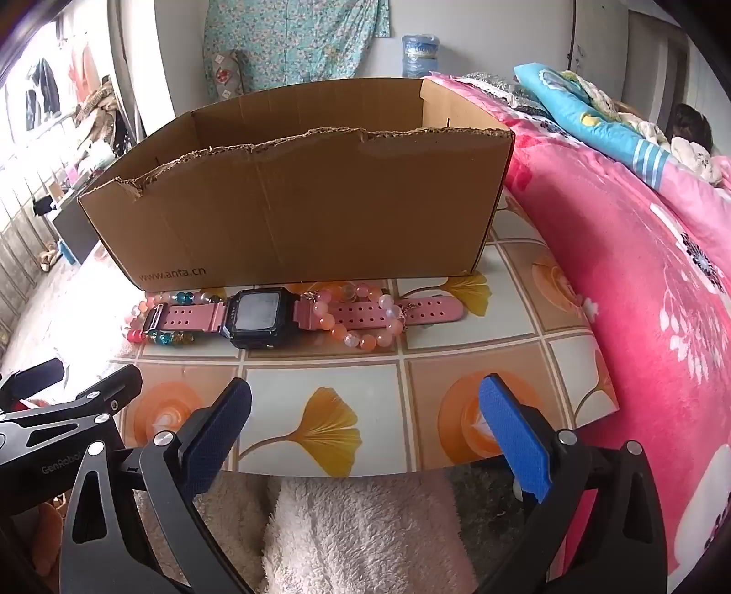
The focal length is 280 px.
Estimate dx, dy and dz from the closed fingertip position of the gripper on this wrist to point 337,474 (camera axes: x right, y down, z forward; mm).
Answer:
(-14, 50, -7)

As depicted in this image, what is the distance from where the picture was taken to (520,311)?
178 millimetres

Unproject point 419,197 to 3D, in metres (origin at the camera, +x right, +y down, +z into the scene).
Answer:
(0.033, -0.061, 0.155)

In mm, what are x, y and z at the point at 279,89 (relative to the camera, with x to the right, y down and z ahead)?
(-99, -252, 253)

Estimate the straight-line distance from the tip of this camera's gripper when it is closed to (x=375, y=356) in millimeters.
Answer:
35

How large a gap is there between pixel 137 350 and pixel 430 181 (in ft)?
0.79

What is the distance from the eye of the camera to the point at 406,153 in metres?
0.13

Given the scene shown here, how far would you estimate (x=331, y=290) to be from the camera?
0.19 meters

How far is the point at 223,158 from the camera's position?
0.12 metres

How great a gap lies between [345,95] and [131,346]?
13.40 inches

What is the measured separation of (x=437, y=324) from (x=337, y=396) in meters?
0.08

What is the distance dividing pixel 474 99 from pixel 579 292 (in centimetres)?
51.3

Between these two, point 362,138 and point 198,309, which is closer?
point 362,138

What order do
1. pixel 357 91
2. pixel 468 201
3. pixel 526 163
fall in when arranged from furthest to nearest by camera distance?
pixel 526 163, pixel 357 91, pixel 468 201

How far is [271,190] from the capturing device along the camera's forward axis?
143mm

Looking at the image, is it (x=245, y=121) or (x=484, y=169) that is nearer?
(x=484, y=169)

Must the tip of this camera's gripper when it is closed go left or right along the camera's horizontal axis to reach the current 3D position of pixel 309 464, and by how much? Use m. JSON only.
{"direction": "left", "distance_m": 0.029}

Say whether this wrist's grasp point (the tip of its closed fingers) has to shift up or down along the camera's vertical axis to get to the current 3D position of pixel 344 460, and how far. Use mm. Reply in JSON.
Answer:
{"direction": "down", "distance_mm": 44}

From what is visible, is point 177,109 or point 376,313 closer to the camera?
point 376,313

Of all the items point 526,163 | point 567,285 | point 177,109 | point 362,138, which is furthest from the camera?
point 177,109

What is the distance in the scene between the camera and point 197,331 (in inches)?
6.94

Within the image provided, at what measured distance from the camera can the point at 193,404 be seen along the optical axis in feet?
0.47

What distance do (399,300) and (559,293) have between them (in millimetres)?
134

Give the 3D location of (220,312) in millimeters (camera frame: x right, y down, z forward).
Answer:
(-95, 7, 169)

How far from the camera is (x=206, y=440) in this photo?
6.9cm

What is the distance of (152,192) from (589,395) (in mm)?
308

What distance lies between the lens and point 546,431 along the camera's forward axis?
2.57 inches
